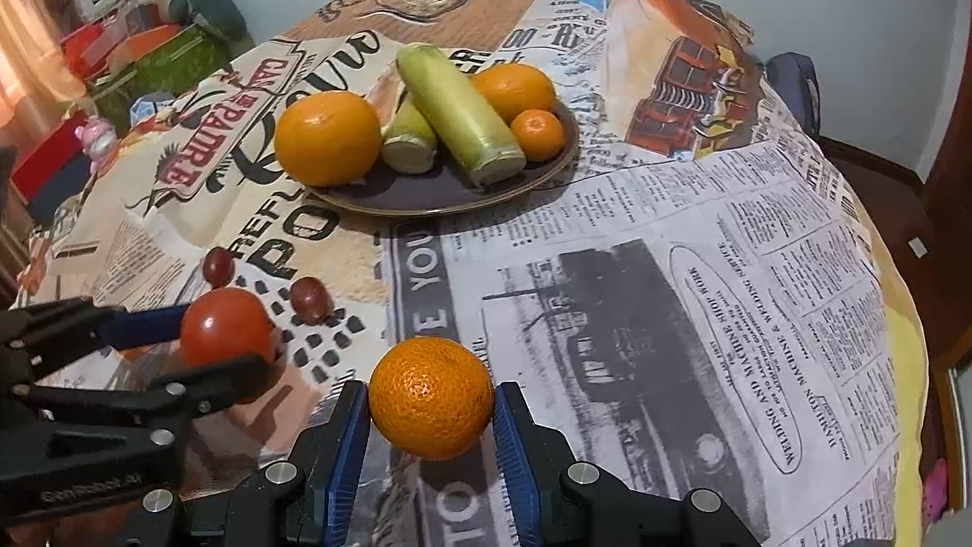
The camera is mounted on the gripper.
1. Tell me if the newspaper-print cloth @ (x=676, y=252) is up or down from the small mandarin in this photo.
Up.
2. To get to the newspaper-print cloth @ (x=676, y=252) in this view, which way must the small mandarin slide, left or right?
Right.
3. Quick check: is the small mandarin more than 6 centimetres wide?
No.
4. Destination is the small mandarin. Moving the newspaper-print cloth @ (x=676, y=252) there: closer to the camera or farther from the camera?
Closer.
